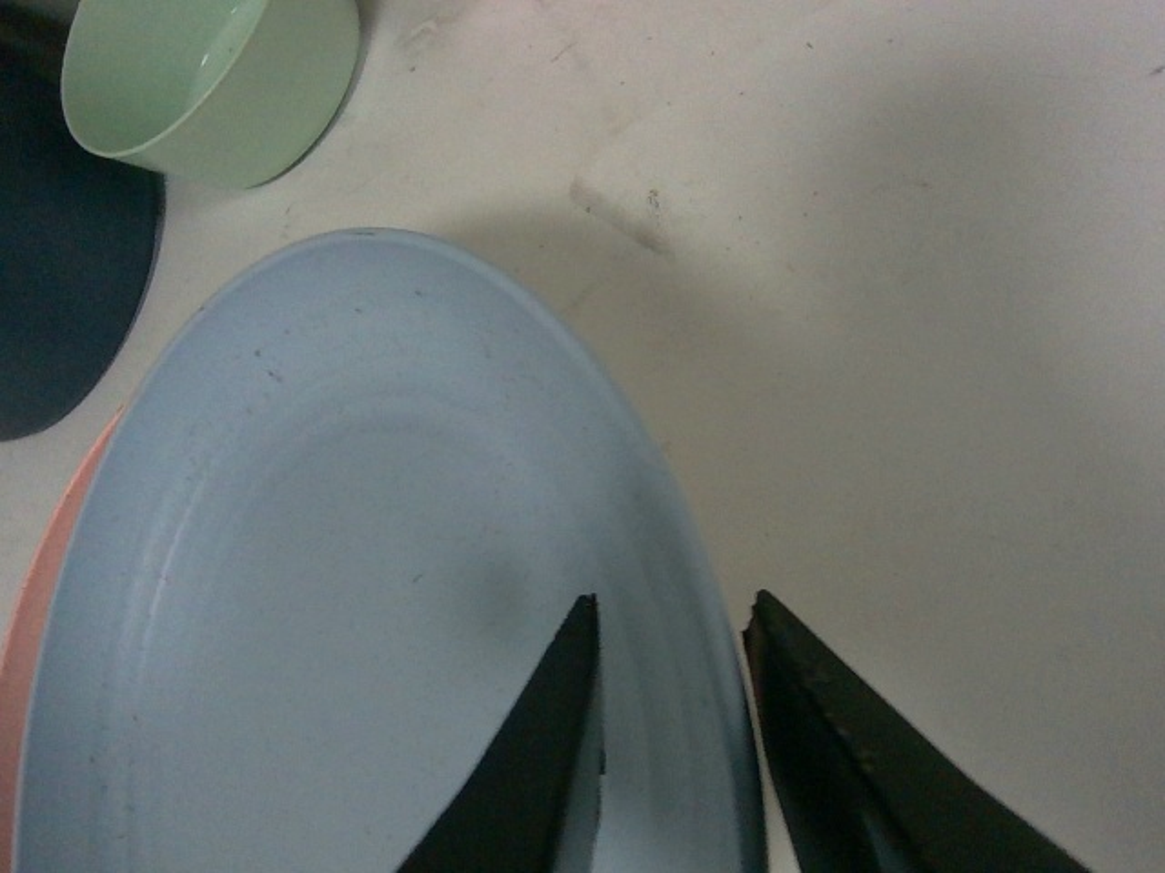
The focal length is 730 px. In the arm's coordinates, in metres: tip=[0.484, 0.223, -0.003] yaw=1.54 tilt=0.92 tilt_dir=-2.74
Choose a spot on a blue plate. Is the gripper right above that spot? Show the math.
Blue plate: pixel (366, 599)
Spot straight below the gripper: (699, 616)
Offset right in the picture ≈ -0.074 m
Offset up in the picture ≈ 0.005 m
Picture right, in the arm's axes = (cos(yaw), sin(yaw)) = (cos(1.54), sin(1.54)) = (0.031, 1.000)
Picture up, in the arm's axes = (-sin(yaw), cos(yaw)) = (-1.000, 0.031)
Move = offset right × picture right + offset up × picture up = -0.074 × (0.031, 1.000) + 0.005 × (-1.000, 0.031) = (-0.007, -0.074) m
Goal = tip + move = (0.484, 0.223) + (-0.007, -0.074) = (0.477, 0.149) m
Length of the move = √((-0.007)² + (-0.074)²) = 0.074 m
Lined up (within 0.02 m)? 0.074 ≥ 0.02, so no
